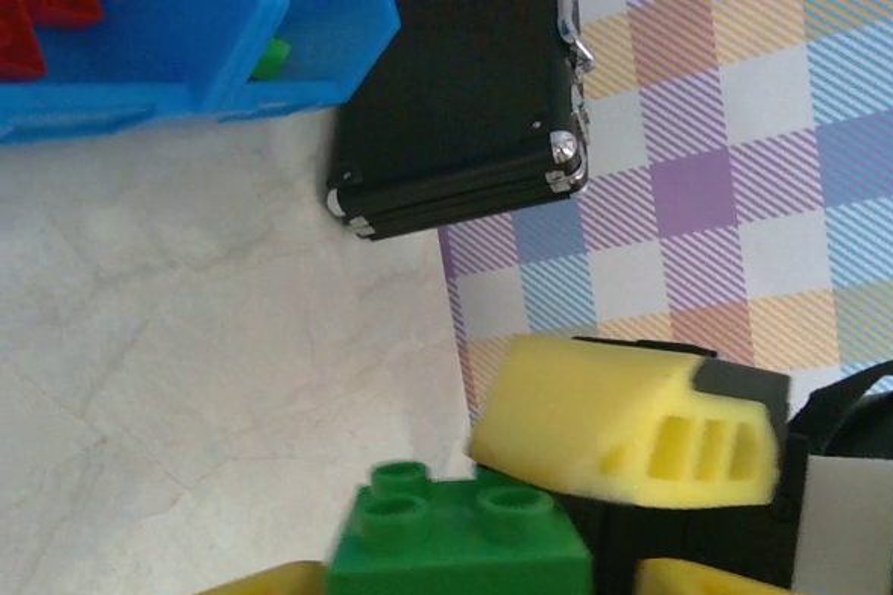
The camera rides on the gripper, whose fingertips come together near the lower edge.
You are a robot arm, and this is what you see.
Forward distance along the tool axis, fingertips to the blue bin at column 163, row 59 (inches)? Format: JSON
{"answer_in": 10.5}
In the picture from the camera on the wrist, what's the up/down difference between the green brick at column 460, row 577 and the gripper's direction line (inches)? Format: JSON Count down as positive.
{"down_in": -0.7}
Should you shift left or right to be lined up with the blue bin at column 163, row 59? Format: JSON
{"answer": "left"}
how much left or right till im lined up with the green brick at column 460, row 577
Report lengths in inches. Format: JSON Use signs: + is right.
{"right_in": -0.1}
